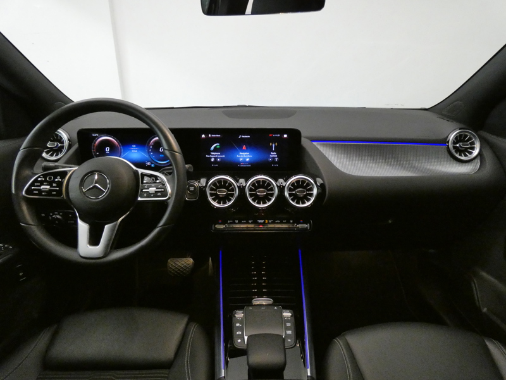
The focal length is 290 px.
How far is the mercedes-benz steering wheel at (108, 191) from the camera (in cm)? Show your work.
Edges: (12, 180), (186, 180)
Physical size ≈ 39.4 cm
Size in pixels = 186 - 12 = 174 px
Depth = focal length × physical size / size in pixels = 290 × 39.4 / 174 = 65.7 cm
